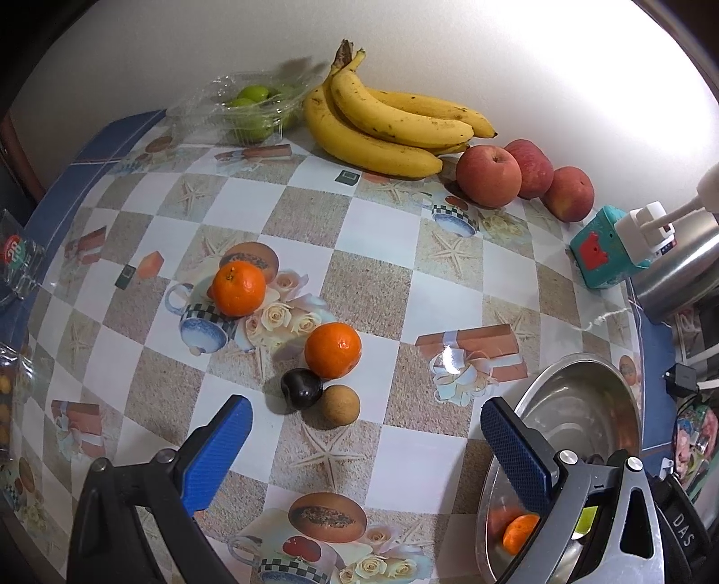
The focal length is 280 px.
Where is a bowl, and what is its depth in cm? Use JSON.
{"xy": [580, 391], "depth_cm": 20.0}
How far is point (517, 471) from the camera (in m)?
0.074
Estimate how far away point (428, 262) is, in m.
0.228
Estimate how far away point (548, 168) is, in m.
0.250
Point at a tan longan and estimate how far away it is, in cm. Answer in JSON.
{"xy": [339, 405], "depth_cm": 15.9}
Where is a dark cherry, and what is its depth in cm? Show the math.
Pixel: (301, 389)
Edge pixels: (294, 368), (310, 407)
Apparent size = sqrt((310 - 294)^2 + (407 - 368)^2) = 42 px
Real size: about 2.6 cm
Distance from the camera = focal length * real size / apparent size = 280 * 2.6 / 42 = 17.3 cm
